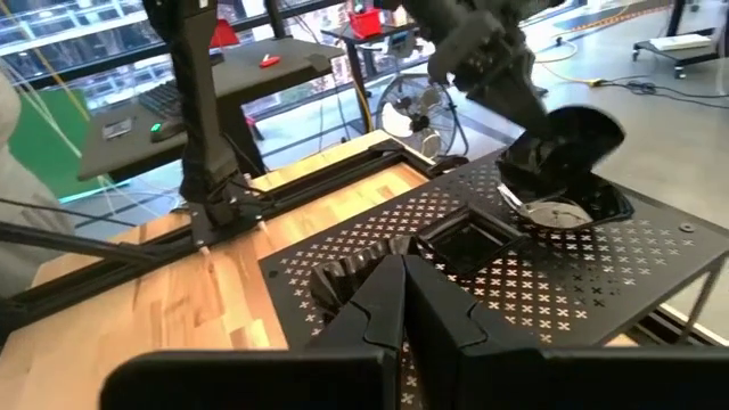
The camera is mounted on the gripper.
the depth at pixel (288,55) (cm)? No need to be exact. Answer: 116 centimetres
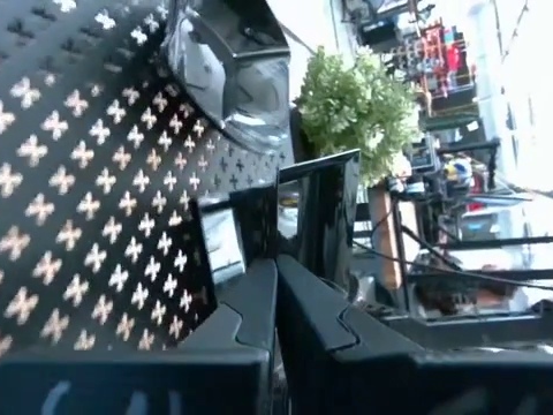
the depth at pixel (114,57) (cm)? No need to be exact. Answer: 12 centimetres
